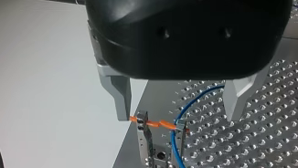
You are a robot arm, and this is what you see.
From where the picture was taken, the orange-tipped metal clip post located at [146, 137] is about 0.186 meters away.
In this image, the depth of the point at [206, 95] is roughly 0.408 meters.
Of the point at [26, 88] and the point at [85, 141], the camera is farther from the point at [26, 88].
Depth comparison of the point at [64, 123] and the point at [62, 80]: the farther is the point at [62, 80].
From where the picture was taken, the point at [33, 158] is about 1.078 meters away.
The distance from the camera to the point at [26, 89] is 1.342 meters.
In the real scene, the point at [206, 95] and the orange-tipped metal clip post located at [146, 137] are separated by 0.239 meters, point to point.
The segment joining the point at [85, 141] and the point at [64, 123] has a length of 0.141 meters.
